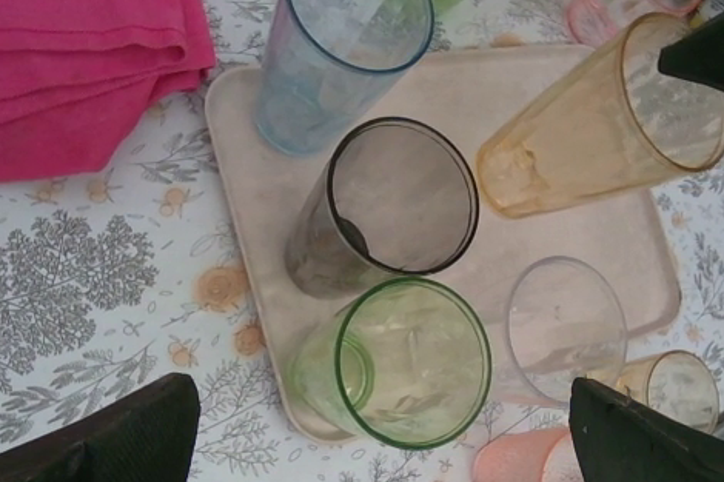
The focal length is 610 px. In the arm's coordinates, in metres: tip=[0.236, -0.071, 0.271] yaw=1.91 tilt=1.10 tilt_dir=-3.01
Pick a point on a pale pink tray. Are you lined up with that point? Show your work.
Pale pink tray: at (465, 91)
Where the gripper would land if it went straight down: (233, 411)
Gap right in the picture ≈ 0.177 m
Gap up in the picture ≈ 0.264 m
Picture right, in the arm's axes = (cos(yaw), sin(yaw)) = (cos(1.91), sin(1.91)) = (-0.333, 0.943)
Picture up, in the arm's axes = (-sin(yaw), cos(yaw)) = (-0.943, -0.333)
Move = gap right × picture right + gap up × picture up = 0.177 × (-0.333, 0.943) + 0.264 × (-0.943, -0.333) = (-0.308, 0.079) m
New position = tip + move = (0.236, -0.071) + (-0.308, 0.079) = (-0.072, 0.008) m
Distance to move = √((-0.308)² + 0.079²) = 0.318 m
Lined up (within 0.02 m)? 0.318 ≥ 0.02, so no
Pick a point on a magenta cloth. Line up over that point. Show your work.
Magenta cloth: at (34, 50)
Where the gripper would land if it went straight down: (233, 411)
Gap right in the picture ≈ -0.129 m
Gap up in the picture ≈ 0.205 m
Picture right, in the arm's axes = (cos(yaw), sin(yaw)) = (cos(1.91), sin(1.91)) = (-0.333, 0.943)
Picture up, in the arm's axes = (-sin(yaw), cos(yaw)) = (-0.943, -0.333)
Move = gap right × picture right + gap up × picture up = -0.129 × (-0.333, 0.943) + 0.205 × (-0.943, -0.333) = (-0.150, -0.190) m
New position = tip + move = (0.236, -0.071) + (-0.150, -0.190) = (0.086, -0.261) m
Distance to move = √((-0.150)² + (-0.190)²) = 0.242 m
Lined up before moving (within 0.02 m)? 0.242 ≥ 0.02, so no
